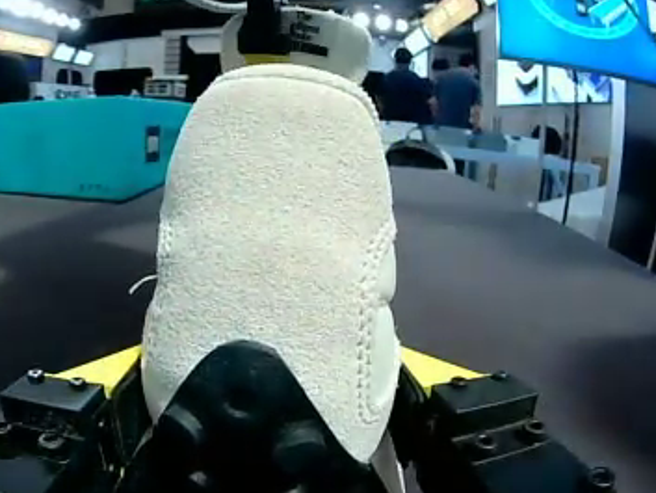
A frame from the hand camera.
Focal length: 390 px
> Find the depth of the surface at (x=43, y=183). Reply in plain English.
Estimated at 44 cm.
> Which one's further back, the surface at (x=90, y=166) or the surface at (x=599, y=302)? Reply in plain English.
The surface at (x=90, y=166), it's more distant.
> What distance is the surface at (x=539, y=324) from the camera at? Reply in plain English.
About 24 cm from the camera.
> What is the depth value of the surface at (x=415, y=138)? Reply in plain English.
183 cm.
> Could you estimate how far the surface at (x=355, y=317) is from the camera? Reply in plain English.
About 8 cm.
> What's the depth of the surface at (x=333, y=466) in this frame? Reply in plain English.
Looks like 6 cm.
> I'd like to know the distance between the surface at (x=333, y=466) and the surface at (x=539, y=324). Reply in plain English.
Estimated: 23 cm.
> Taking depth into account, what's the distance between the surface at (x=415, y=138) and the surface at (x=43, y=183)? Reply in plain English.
168 cm or so.
